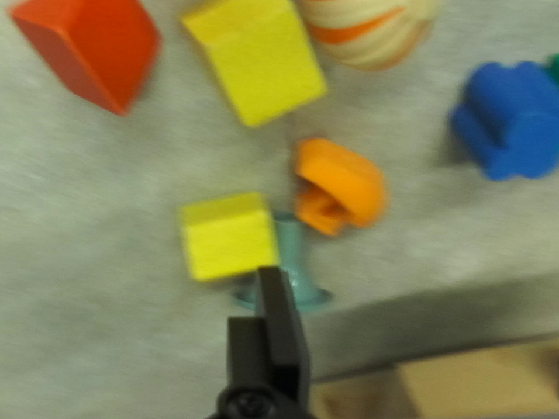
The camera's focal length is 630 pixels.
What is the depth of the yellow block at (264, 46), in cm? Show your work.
True size ≈ 3.4 cm
Opposite edges: (217, 75), (302, 25)
Size in pixels = √((302 - 217)² + (75 - 25)²) = 99 px
Depth = focal length × true size / size in pixels = 630 × 3.4 / 99 = 21.6 cm
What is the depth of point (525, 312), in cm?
45.6
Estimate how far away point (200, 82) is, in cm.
26.3
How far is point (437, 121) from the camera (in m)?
0.30
